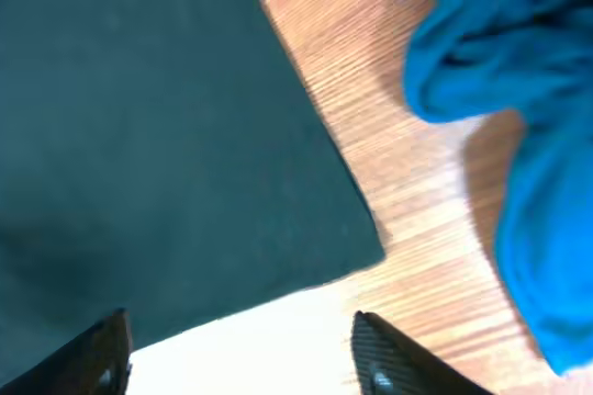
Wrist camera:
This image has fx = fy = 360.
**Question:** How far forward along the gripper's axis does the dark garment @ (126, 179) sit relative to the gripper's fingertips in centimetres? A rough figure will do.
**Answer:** 22 cm.

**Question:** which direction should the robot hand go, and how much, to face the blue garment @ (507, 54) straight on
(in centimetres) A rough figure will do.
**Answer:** Right 15 cm, up 6 cm.

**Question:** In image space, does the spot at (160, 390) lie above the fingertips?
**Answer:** No.

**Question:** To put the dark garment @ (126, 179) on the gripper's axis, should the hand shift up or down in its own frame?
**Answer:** Down.

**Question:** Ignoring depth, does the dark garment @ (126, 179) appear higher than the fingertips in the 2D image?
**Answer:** Yes.

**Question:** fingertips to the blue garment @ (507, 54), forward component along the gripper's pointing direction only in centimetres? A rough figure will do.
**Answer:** 15 cm.

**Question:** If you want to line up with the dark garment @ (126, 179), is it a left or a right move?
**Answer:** Left.

